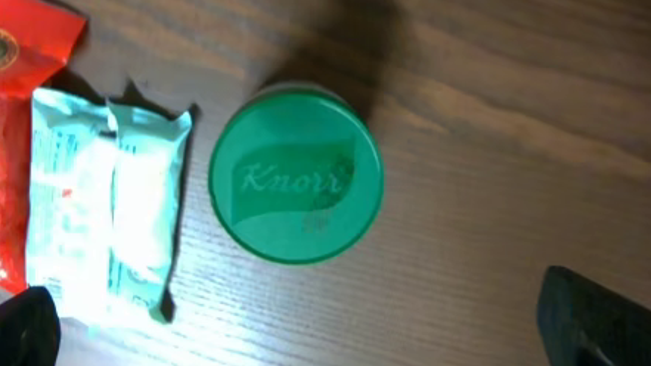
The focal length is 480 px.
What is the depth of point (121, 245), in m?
0.25
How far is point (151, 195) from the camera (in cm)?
24.6
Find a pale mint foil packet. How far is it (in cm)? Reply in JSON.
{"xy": [107, 158], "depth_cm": 23.8}
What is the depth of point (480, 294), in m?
0.27
